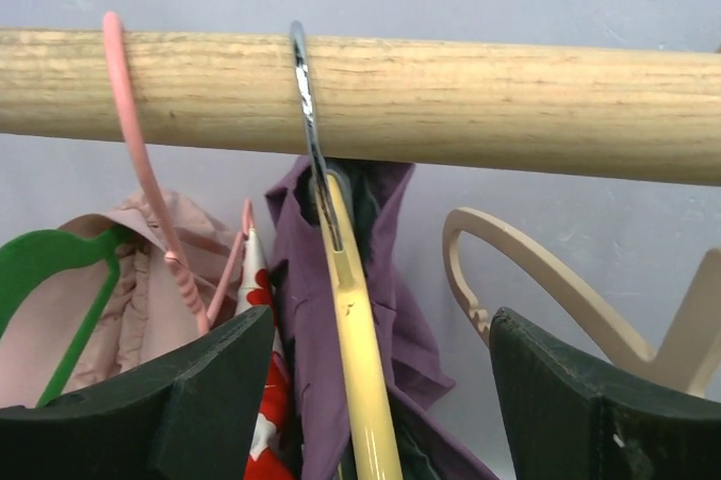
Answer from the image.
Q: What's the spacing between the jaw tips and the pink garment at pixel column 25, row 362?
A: Close to 0.186 m.
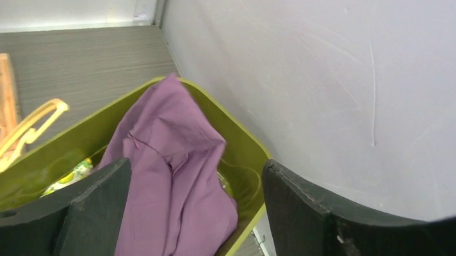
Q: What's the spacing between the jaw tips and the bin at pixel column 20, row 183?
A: Close to 0.326 m.
